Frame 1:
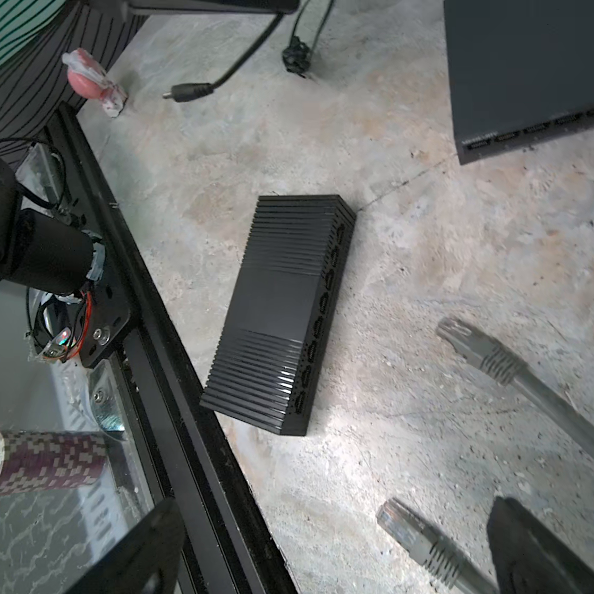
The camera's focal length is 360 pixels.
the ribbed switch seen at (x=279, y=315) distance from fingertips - 5.5 inches.
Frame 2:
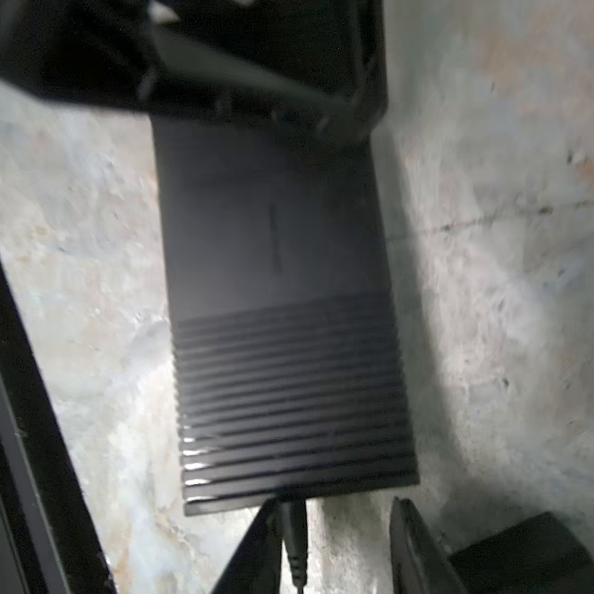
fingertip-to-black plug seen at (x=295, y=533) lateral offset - 0.4 inches to the left.
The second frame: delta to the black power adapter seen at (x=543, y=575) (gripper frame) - 2.1 inches to the right, 0.4 inches down, 0.3 inches back.
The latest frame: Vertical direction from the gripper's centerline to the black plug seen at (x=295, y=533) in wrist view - Down.
